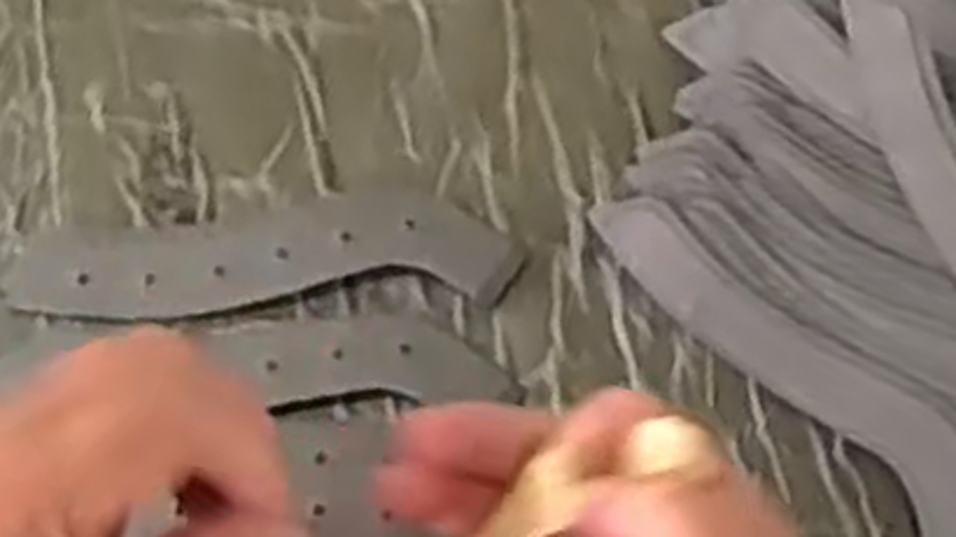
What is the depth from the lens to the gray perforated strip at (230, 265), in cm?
53.8
